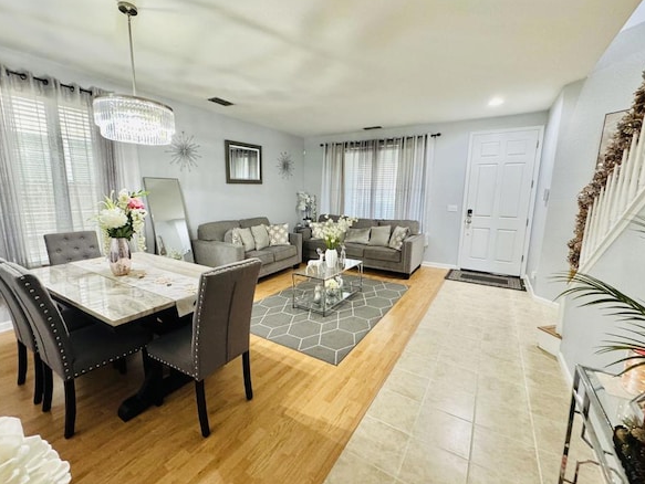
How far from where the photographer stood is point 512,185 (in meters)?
4.48

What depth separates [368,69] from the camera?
2.72 meters

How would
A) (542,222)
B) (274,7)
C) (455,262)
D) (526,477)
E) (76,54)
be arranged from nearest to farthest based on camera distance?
(526,477)
(274,7)
(76,54)
(542,222)
(455,262)

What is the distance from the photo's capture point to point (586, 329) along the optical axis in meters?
1.99

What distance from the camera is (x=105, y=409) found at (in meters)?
1.79

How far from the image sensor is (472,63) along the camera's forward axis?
262 centimetres

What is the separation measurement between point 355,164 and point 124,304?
468cm

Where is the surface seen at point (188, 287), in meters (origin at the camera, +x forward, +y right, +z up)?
(1.87, -0.87, -0.29)

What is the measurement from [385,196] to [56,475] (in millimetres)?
5307

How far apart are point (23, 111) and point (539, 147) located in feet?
19.7

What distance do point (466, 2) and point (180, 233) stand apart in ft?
12.3

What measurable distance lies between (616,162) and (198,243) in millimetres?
4199

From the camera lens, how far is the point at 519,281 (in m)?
4.45

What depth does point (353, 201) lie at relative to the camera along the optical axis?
566 centimetres

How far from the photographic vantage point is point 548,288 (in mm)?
3519

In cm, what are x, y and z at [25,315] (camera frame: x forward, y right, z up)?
(158, -165, -41)

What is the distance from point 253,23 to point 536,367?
330 centimetres

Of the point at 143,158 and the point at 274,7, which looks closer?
the point at 274,7

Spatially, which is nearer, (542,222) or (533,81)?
(533,81)

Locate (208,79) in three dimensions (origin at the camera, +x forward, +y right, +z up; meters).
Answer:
(2.97, -1.18, 1.69)

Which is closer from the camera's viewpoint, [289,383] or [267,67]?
[289,383]

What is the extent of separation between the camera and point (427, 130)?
16.3ft

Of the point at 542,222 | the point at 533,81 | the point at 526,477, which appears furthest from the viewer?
the point at 542,222
